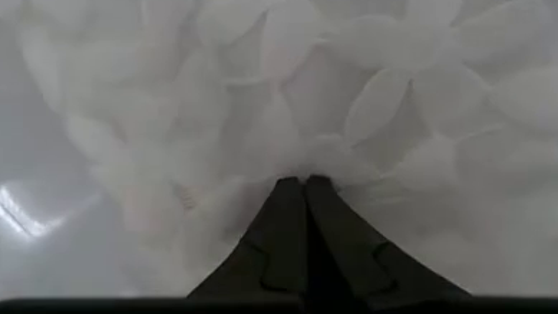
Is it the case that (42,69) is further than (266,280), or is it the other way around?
(42,69)

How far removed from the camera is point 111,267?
4.82 inches

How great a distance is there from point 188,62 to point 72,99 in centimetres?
3.0

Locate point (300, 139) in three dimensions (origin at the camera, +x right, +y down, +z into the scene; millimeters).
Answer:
(5, -4, 107)

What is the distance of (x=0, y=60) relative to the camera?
0.106 m

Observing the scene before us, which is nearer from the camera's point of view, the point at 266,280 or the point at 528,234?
the point at 266,280

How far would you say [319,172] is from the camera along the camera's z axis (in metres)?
0.109

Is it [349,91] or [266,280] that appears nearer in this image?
[266,280]

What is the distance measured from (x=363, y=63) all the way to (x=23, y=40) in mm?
78

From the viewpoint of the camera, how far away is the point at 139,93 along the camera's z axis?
107 mm

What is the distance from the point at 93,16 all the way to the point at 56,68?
1.6 centimetres

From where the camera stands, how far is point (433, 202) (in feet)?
0.357

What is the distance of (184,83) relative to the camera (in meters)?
0.105

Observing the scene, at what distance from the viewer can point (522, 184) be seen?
10.3 centimetres

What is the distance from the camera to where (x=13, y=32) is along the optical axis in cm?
10.3

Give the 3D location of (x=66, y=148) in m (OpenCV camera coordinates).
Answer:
(-0.053, -0.002, 0.113)

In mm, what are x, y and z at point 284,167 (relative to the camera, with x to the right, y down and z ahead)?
(1, 2, 109)

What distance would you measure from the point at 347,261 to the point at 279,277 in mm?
12

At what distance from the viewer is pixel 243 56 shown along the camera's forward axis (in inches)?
3.98

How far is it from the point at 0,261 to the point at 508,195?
5.36 inches

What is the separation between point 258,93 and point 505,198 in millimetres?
60
